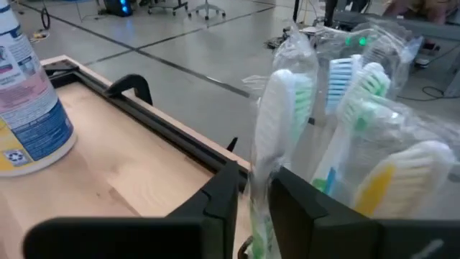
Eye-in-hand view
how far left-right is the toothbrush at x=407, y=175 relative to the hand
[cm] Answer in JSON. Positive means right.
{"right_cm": 6.0}
